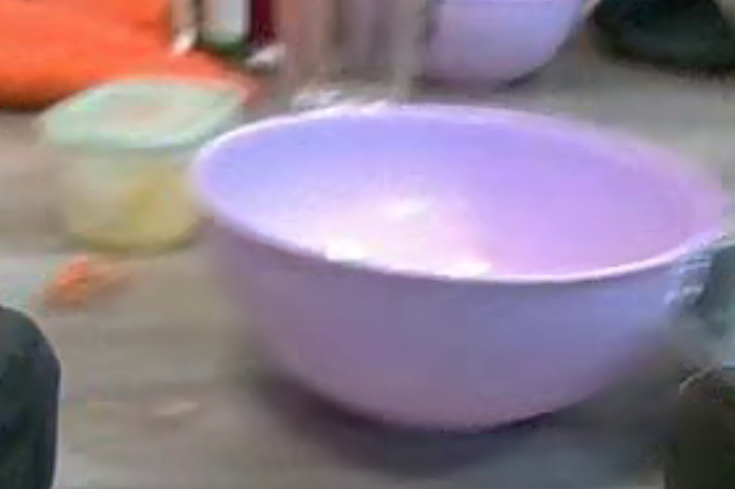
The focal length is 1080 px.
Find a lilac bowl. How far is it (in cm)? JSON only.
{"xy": [442, 223], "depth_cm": 35.0}
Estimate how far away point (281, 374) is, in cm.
31.5
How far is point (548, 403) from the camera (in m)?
0.27
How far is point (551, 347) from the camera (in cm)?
25.5
